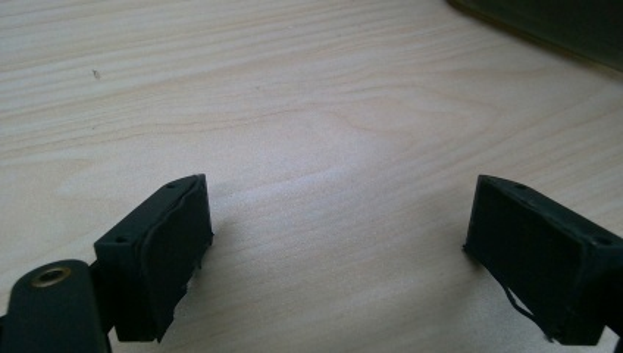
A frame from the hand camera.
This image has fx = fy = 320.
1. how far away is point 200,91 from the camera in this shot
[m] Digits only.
0.131
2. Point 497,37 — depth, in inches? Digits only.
5.7
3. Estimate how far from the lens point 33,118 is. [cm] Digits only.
12.6
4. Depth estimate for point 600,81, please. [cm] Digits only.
13.3
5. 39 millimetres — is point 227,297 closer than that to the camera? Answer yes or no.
no
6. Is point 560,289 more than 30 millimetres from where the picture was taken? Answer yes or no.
yes
